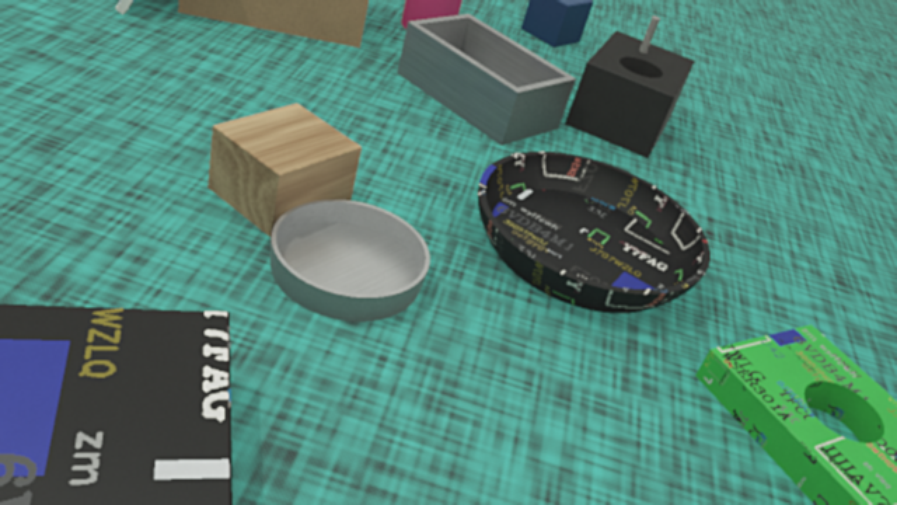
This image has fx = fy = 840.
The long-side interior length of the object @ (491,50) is 0.074 m.
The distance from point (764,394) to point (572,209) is 0.126 m.
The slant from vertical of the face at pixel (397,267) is 90°.
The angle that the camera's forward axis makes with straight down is 55°.
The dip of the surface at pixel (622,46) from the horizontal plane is 0°.
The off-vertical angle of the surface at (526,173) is 26°.
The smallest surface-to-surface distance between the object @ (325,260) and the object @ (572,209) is 0.029 m.
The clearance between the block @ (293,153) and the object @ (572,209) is 0.050 m.
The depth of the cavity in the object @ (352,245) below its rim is 0.009 m.
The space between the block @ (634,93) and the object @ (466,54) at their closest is 0.008 m.
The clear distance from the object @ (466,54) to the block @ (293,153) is 0.107 m.
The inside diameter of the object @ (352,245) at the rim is 0.055 m.
